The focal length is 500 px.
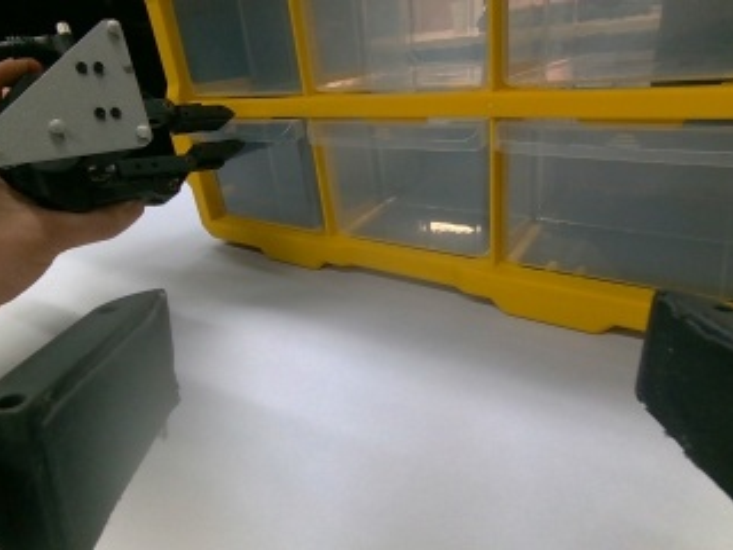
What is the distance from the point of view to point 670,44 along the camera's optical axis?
0.657ft

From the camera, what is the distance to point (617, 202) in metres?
0.237

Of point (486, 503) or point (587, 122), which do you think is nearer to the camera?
point (486, 503)

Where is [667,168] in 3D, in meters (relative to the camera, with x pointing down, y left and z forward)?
(-0.047, -0.132, 0.218)

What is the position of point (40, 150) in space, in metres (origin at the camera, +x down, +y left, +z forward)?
(-0.052, 0.135, 0.204)

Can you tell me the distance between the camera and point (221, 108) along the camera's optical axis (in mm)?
332

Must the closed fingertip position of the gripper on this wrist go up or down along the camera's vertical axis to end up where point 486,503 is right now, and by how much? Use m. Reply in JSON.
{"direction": "down", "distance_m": 0.076}

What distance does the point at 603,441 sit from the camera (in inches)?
7.69

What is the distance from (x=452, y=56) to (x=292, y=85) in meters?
0.110

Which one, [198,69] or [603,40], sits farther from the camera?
[198,69]

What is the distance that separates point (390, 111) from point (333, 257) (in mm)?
110

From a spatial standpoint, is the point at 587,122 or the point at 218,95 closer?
the point at 587,122

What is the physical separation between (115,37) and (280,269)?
183 mm

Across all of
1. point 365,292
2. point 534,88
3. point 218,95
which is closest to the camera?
point 534,88

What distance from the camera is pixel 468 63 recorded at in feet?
0.826

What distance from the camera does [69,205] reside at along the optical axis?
0.256 metres

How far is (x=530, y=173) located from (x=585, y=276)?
0.061 m

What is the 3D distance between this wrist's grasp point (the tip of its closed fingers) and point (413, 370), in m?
0.144

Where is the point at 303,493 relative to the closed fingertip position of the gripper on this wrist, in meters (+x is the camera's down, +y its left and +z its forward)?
(0.078, 0.032, 0.080)

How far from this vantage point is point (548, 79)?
0.231 m

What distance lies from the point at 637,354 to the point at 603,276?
43mm

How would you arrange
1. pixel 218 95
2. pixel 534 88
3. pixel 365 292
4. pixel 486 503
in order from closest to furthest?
pixel 486 503
pixel 534 88
pixel 365 292
pixel 218 95

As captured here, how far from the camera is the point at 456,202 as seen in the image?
0.288 m

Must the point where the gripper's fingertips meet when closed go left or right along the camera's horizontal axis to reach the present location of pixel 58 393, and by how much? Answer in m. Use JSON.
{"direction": "left", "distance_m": 0.046}

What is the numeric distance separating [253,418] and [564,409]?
0.458 ft

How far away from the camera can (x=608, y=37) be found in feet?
0.695

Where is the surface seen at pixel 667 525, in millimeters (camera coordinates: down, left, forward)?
(82, -98, 162)
